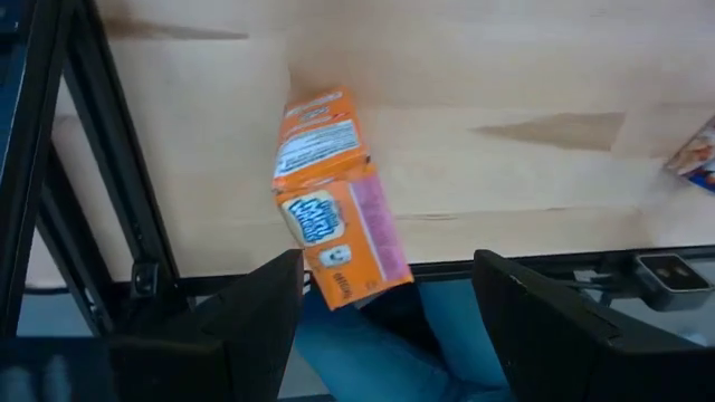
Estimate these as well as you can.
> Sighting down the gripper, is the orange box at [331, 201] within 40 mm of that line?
yes
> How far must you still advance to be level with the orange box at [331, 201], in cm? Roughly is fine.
Approx. 4 cm.
